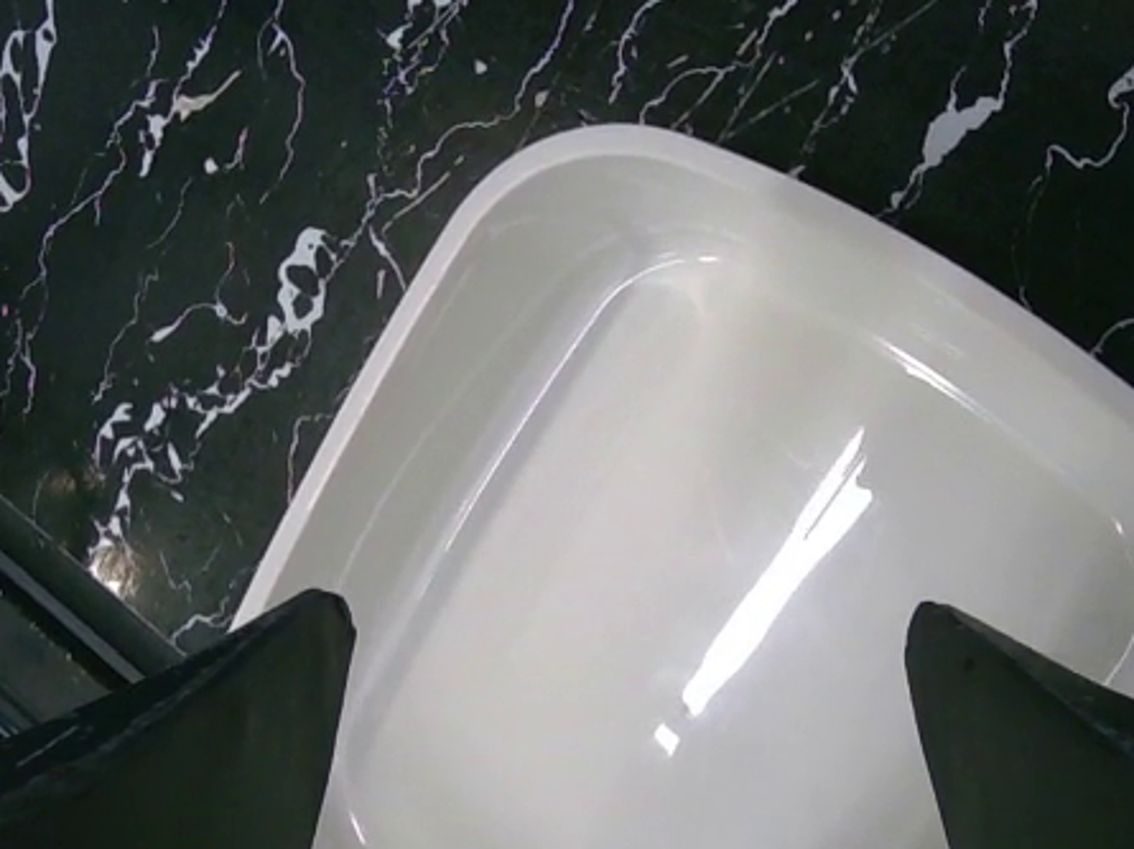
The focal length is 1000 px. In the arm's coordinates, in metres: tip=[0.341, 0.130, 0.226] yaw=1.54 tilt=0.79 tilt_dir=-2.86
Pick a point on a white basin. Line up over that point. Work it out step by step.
White basin: pixel (447, 261)
Going straight down, the gripper lands at: (811, 478)
Error right in the image ≈ -0.095 m
Error up in the image ≈ 0.070 m
Image right, in the arm's axes = (cos(yaw), sin(yaw)) = (cos(1.54), sin(1.54)) = (0.031, 1.000)
Image up, in the arm's axes = (-sin(yaw), cos(yaw)) = (-1.000, 0.031)
Move = error right × image right + error up × image up = -0.095 × (0.031, 1.000) + 0.070 × (-1.000, 0.031) = (-0.073, -0.093) m
New position = tip + move = (0.341, 0.130) + (-0.073, -0.093) = (0.268, 0.037) m
Length of the move = √((-0.073)² + (-0.093)²) = 0.118 m
Lined up already (within 0.02 m)? 0.118 ≥ 0.02, so no
